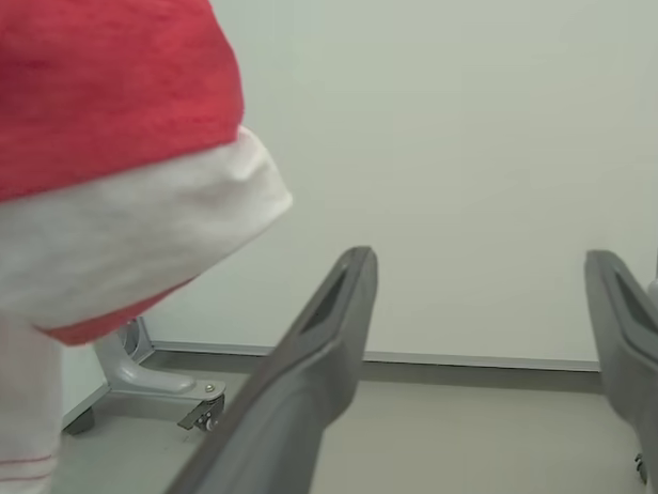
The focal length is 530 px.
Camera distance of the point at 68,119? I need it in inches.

4.9

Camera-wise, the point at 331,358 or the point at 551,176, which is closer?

point at 331,358

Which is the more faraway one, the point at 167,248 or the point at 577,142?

point at 577,142

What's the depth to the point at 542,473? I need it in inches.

28.3

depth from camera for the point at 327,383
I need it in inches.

3.4

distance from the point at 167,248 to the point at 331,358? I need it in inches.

2.6

